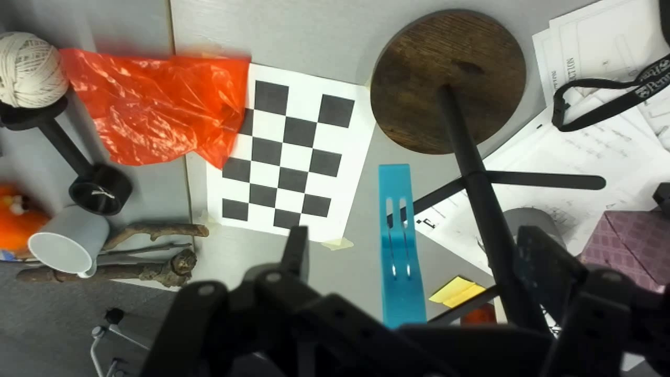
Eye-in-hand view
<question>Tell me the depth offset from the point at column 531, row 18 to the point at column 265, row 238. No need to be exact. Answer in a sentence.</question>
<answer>Relative to the point at column 531, row 18, the point at column 265, row 238 is further back by 25 centimeters.</answer>
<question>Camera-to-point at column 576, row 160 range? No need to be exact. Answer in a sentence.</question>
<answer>The z-distance from the camera to the point at column 576, row 160 is 48 centimeters.</answer>
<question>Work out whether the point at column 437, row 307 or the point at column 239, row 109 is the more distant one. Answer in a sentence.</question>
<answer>Comparing the point at column 239, row 109 and the point at column 437, row 307, the more distant object is the point at column 437, row 307.</answer>
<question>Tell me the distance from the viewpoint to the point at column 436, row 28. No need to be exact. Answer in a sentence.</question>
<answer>The point at column 436, row 28 sits 39 centimeters from the camera.</answer>
